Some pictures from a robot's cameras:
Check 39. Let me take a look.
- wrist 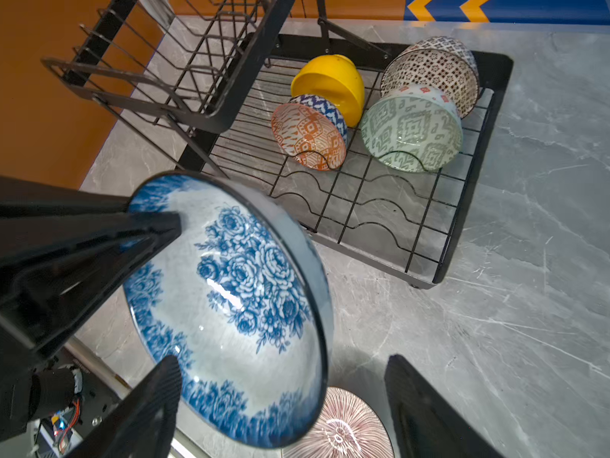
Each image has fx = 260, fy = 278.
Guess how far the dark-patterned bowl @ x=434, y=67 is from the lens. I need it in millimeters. approximately 296 mm
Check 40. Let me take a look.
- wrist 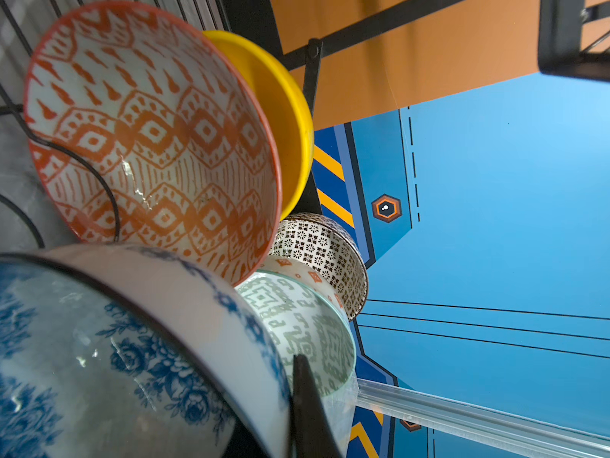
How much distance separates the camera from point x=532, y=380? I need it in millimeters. approximately 482 mm
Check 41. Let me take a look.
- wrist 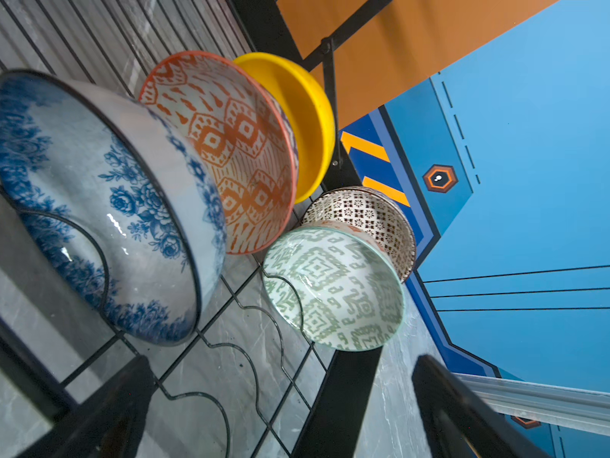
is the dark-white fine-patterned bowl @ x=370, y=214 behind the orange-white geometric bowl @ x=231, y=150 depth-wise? yes
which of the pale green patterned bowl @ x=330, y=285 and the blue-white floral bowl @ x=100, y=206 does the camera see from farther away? the pale green patterned bowl
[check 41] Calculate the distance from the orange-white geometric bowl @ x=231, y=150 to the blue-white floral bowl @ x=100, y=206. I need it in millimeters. approximately 95 mm
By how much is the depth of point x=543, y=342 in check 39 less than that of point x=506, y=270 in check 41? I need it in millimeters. 137 mm
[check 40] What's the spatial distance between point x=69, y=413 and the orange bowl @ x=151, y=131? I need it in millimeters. approximately 124 mm
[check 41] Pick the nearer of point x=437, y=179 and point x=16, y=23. point x=16, y=23
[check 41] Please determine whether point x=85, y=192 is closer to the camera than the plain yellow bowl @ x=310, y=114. yes
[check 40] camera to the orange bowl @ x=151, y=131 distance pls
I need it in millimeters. approximately 133 mm
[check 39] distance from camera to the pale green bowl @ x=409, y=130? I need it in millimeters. approximately 370 mm
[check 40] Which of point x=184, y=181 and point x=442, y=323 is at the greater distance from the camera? point x=442, y=323
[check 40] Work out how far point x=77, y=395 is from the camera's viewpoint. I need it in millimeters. approximately 99 mm
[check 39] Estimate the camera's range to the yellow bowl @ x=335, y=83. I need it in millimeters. approximately 332 mm
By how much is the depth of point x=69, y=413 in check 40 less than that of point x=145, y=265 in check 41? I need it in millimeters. 62 mm
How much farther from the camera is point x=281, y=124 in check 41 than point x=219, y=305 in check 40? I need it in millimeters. 62 mm
